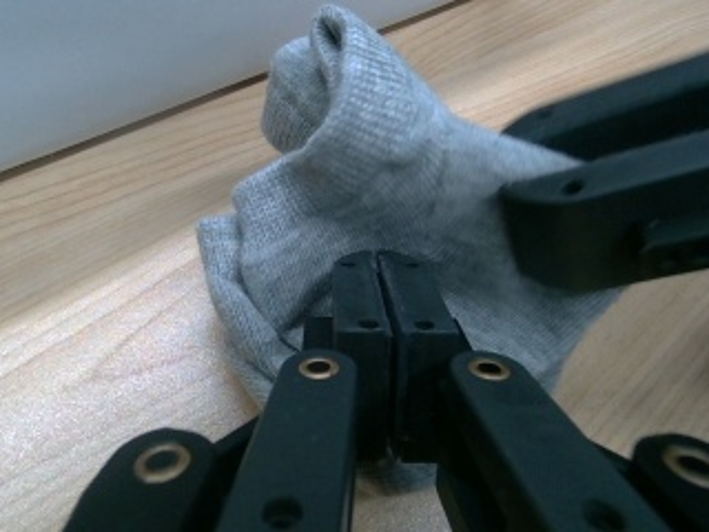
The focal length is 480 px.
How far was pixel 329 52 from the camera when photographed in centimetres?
8.2

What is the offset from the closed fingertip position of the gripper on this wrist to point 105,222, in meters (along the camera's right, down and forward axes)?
(-0.070, -0.019, 0.012)

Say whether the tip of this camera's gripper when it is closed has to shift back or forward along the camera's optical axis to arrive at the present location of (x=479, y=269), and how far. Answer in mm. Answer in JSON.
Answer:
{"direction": "back", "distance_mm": 22}

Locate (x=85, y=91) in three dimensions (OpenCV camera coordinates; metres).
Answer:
(-0.072, -0.047, 0.124)

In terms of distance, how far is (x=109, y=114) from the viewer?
13.5 cm

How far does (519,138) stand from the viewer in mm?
90

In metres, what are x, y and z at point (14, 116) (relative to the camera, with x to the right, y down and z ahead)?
(-0.086, -0.038, 0.116)

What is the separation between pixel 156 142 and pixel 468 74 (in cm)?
12.5

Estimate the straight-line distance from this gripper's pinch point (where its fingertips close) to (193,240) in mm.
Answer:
51

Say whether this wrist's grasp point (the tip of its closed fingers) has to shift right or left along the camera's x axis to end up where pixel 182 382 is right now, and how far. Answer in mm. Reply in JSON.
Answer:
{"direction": "left", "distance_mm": 42}

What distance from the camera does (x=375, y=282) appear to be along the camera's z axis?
77 mm

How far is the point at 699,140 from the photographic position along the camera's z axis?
7.2 cm

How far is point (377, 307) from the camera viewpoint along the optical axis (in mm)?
69

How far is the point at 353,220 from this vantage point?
8.6 centimetres

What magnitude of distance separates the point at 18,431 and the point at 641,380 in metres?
0.147

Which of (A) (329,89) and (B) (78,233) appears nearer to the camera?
(A) (329,89)

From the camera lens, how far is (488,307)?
3.73 inches

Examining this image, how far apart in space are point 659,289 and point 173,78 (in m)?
0.159

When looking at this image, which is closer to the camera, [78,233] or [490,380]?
[490,380]

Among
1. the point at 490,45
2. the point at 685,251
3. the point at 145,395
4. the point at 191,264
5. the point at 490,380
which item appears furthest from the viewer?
the point at 490,45

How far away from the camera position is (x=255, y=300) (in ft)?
0.285

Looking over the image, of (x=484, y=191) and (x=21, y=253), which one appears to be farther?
(x=21, y=253)

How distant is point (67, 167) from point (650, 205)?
141mm

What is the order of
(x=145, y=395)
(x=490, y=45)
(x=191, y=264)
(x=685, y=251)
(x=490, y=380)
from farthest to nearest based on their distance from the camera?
(x=490, y=45) → (x=191, y=264) → (x=145, y=395) → (x=685, y=251) → (x=490, y=380)

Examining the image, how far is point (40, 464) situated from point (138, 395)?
0.071ft

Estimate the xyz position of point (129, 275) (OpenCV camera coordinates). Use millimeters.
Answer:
(-57, 3, 118)

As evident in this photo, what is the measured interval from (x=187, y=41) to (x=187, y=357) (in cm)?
9.1
